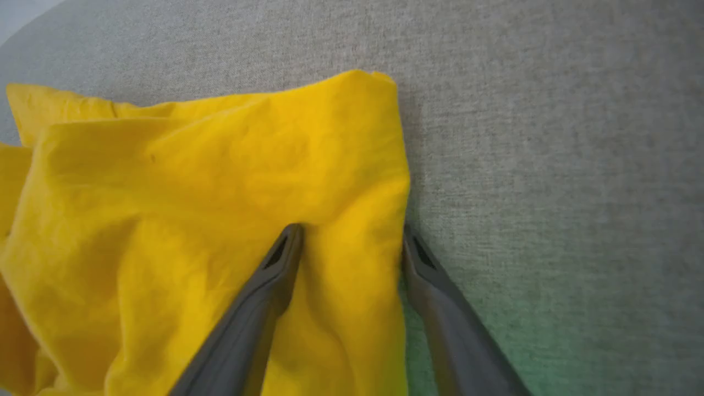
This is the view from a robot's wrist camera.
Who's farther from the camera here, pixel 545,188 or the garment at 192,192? garment at 192,192
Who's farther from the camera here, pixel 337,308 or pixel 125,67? pixel 125,67
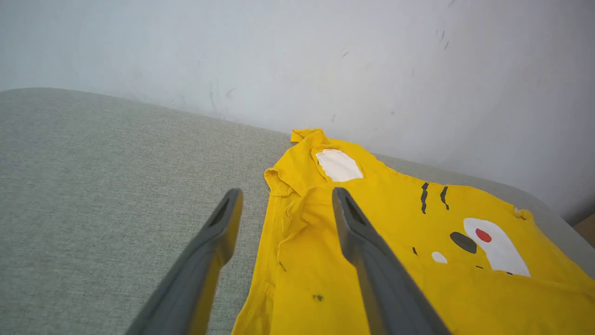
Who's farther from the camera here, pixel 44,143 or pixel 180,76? pixel 180,76
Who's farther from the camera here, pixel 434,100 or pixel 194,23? pixel 434,100
